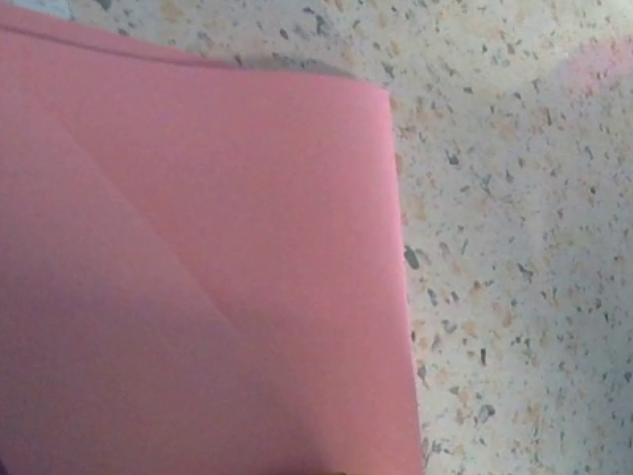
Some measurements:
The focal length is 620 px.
(1) Does the surface at (439, 404) fall at a range of less than 20 centimetres from the camera? Write 1 for yes and 0 for no.
Solution: 1
(2) Find out if the surface at (92, 399) is farther than 10 centimetres from the camera
Write 1 for yes and 0 for no.
Solution: 0
(3) Between the surface at (447, 238) and the surface at (147, 235), which is further from where the shot was taken?
Solution: surface at (447, 238)
(4) Depth estimate for the surface at (322, 105), please. I need it in cm.
Solution: 11
(5) distance from camera to the surface at (249, 276) (cm)?
Solution: 9
(6) Tell me the distance from the viewpoint to the surface at (130, 341). I need it in cm.
Solution: 8
